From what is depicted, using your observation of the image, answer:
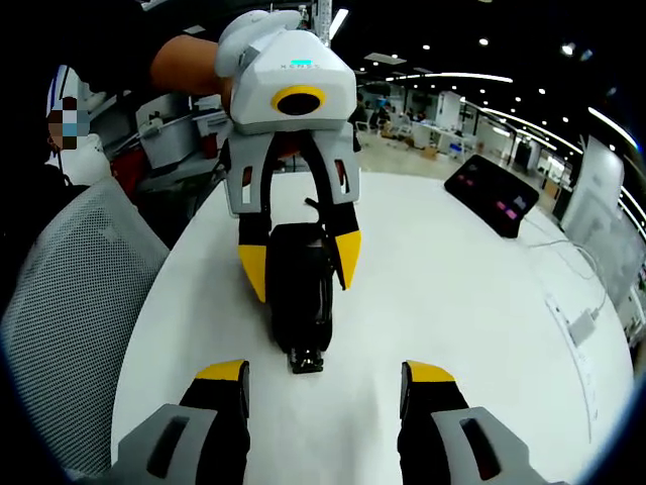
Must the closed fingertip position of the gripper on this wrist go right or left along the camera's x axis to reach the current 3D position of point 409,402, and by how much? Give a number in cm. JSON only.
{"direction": "right", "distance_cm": 3.1}

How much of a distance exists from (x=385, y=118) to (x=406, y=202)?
492.1cm

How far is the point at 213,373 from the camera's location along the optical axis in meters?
0.079

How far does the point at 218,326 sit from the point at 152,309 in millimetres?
100

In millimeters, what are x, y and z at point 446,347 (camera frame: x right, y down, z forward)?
(116, 86, 169)

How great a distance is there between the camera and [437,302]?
20.9 cm

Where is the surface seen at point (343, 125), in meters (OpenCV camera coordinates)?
(0.012, -0.091, 0.128)

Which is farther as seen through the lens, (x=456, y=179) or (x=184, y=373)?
(x=456, y=179)

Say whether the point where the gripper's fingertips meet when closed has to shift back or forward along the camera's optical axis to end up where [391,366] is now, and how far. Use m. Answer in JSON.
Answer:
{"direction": "forward", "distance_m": 0.034}

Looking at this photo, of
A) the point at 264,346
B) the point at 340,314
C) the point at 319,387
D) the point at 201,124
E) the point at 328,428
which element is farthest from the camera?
the point at 201,124

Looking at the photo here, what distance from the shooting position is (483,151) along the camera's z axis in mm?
3627

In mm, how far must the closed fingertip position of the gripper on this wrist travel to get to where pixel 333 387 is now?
46

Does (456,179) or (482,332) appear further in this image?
(456,179)

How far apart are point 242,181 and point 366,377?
178 mm

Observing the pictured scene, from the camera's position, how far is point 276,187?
44.8 centimetres

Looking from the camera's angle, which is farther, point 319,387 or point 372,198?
point 372,198

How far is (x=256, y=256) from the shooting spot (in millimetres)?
148

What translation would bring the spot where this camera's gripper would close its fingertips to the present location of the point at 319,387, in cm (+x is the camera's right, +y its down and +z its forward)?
(-0.9, 4.1, 2.2)

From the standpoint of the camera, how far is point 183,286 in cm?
21.9

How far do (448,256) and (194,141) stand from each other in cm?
144.8

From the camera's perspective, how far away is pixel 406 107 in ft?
13.391

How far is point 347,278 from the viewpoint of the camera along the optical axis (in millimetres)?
168

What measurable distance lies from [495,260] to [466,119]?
225.57 inches

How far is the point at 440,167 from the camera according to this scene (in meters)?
3.017

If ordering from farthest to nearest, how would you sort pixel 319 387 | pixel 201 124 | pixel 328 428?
pixel 201 124, pixel 319 387, pixel 328 428

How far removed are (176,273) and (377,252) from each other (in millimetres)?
271

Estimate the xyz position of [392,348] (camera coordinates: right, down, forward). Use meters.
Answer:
(0.059, 0.081, 0.173)
